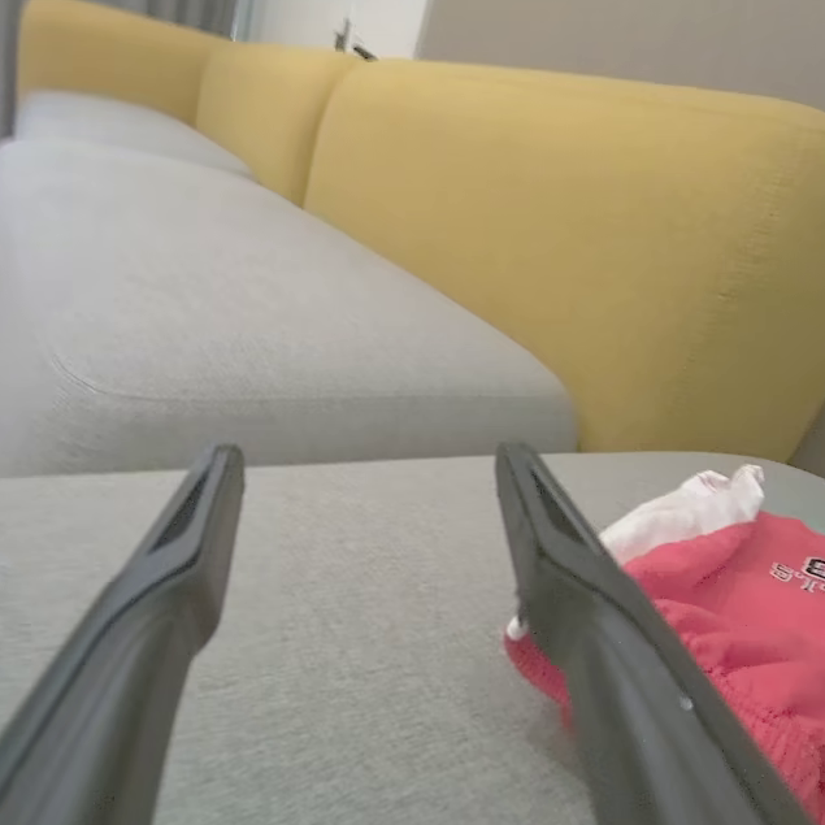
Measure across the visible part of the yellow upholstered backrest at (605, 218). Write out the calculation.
Physical size ≈ 44.9 cm
Edge pixels: (580, 433), (622, 81)
Apparent size = √((622 - 580)² + (433 - 81)²) = 354 px
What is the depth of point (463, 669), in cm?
22.1
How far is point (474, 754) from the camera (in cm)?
19.1
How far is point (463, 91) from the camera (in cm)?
102.8
